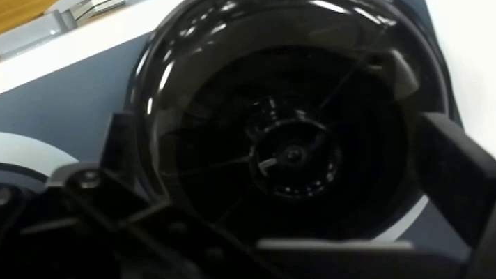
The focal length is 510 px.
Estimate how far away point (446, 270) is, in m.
0.09
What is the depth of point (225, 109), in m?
0.18
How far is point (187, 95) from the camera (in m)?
0.18
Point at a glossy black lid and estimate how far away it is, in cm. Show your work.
Position in the image: (288, 77)
Edges: (128, 100), (449, 103)
Apparent span = √((449 − 128)² + (103 − 100)²) = 321 px
Actual span ≈ 11.5 cm
Distance from the camera = focal length × actual span ÷ apparent span = 510 × 11.5 ÷ 321 = 18.3 cm
